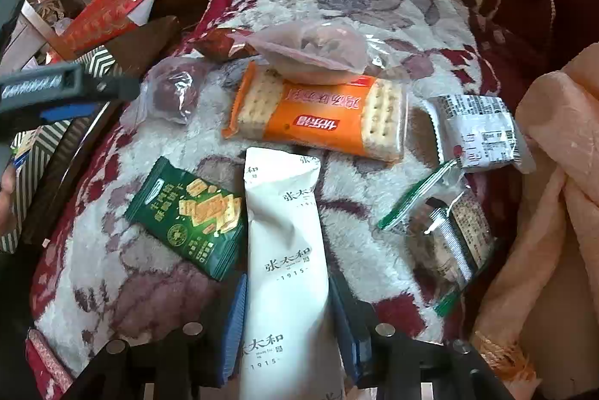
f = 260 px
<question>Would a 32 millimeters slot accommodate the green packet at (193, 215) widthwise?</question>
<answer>no</answer>
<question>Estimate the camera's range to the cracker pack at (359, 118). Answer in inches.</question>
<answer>Close to 6 inches.</answer>
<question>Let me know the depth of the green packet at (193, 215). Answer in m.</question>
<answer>That's 0.16 meters.</answer>
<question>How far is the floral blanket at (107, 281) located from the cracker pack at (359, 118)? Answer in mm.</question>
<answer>My estimate is 214 millimeters.</answer>
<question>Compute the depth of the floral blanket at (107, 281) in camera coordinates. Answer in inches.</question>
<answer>The depth is 6 inches.</answer>
